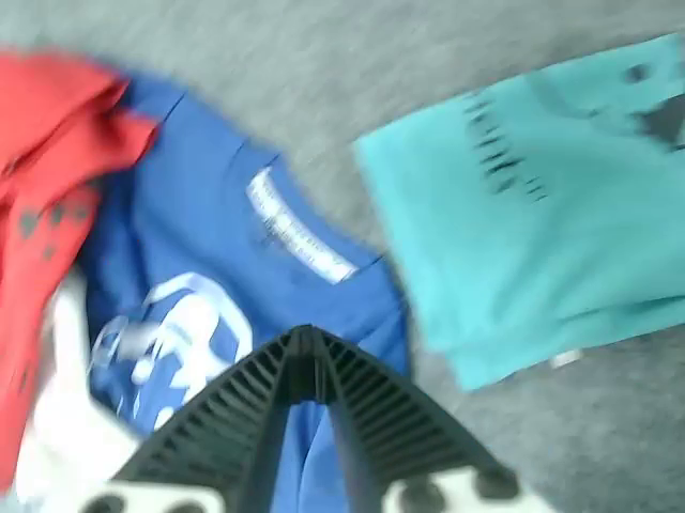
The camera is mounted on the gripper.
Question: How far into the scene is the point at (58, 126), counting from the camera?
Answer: 0.288 meters

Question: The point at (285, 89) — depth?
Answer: 0.311 meters

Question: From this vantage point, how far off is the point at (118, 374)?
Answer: 0.292 meters

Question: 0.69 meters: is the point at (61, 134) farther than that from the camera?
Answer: no

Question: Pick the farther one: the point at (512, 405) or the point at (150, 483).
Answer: the point at (512, 405)

